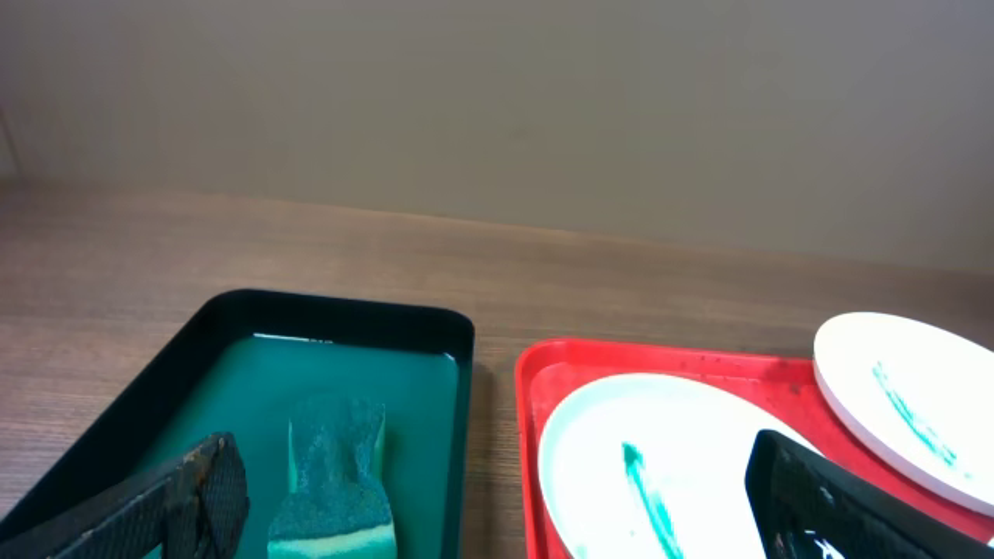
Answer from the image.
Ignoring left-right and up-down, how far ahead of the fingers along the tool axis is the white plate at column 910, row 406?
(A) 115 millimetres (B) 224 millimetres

(B) 224 millimetres

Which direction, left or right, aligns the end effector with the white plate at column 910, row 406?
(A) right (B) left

(A) right

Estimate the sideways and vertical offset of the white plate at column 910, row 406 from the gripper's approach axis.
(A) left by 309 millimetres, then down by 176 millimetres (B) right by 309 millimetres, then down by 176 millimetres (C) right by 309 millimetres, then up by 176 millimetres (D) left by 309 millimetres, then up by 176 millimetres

(B) right by 309 millimetres, then down by 176 millimetres

